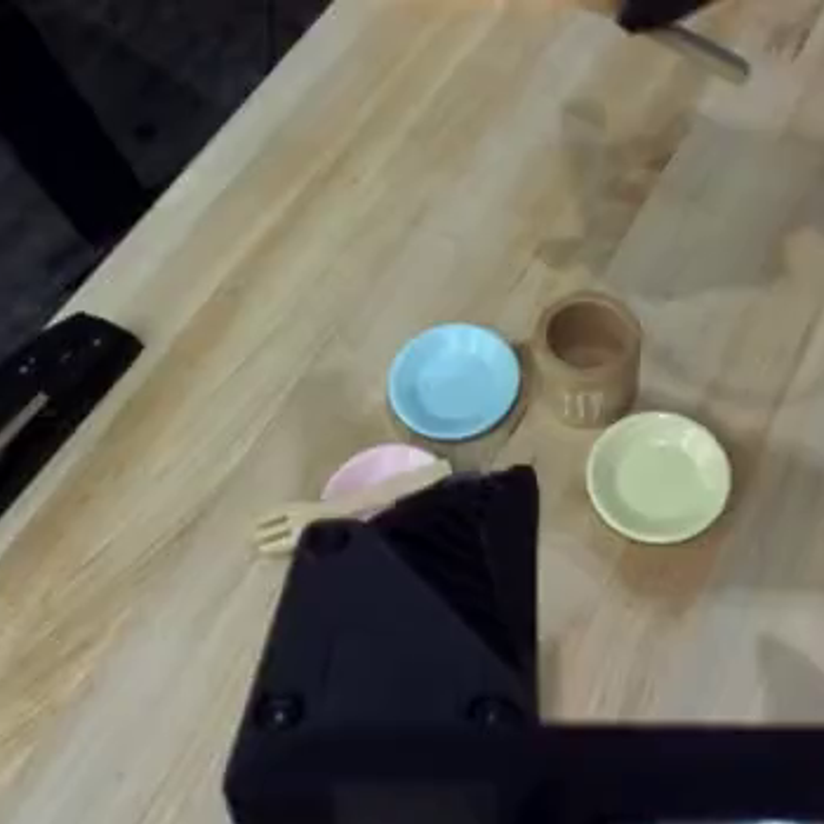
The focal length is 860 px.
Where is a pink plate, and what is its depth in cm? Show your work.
Position in the image: (387, 460)
Endpoints: (328, 483), (418, 448)
Span in pixels = sqrt((418 - 328)^2 + (483 - 448)^2) = 97 px
Physical span ≈ 5.5 cm
Distance = focal length * physical span / span in pixels = 860 * 5.5 / 97 = 48.8 cm
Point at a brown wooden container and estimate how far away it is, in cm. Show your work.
Position in the image: (585, 344)
Endpoints: (586, 293), (586, 427)
Span in pixels = 427 - 293 = 134 px
Physical span ≈ 7.7 cm
Distance = focal length * physical span / span in pixels = 860 * 7.7 / 134 = 49.4 cm
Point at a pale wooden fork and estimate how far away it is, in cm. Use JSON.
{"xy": [276, 530], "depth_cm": 48.5}
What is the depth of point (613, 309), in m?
0.472
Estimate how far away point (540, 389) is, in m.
0.519
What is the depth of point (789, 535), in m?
0.470
